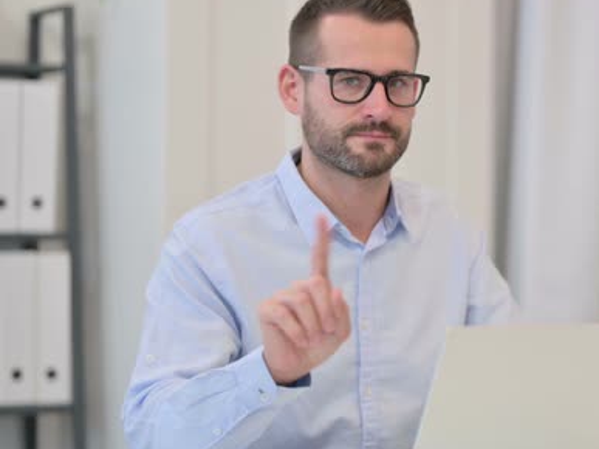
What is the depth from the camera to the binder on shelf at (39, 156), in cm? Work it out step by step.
Edges: (42, 79), (41, 234)
True size parallel to the image plane ≈ 34.7 cm
Size in pixels = sqrt((42 - 41)^2 + (234 - 79)^2) = 155 px
Focal length ≈ 2430 px
Distance from the camera = focal length * true size / size in pixels = 2430 * 34.7 / 155 = 544.0 cm
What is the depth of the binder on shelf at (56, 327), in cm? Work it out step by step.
Edges: (55, 249), (54, 405)
True size parallel to the image plane ≈ 35.1 cm
Size in pixels = sqrt((55 - 54)^2 + (405 - 249)^2) = 156 px
Distance from the camera = focal length * true size / size in pixels = 2430 * 35.1 / 156 = 546.8 cm
